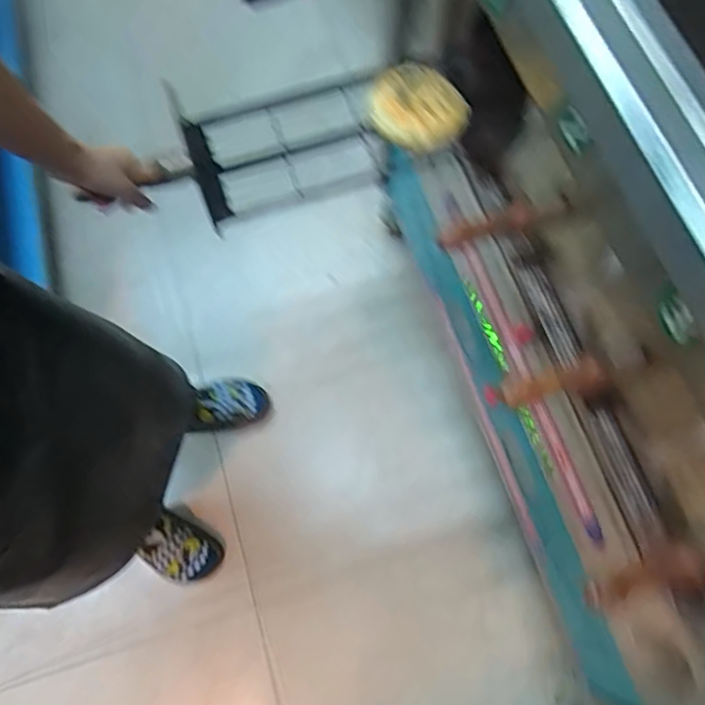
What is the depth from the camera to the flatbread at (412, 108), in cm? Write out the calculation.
Edge pixels: (381, 74), (450, 143)
Actual size across the line of sight ~ 12.6 cm
Size in the image = sqrt((450 - 381)**2 + (143 - 74)**2) = 98 px
Focal length ~ 570 px
Depth = focal length * actual size / size in the image = 570 * 12.6 / 98 = 73.3 cm
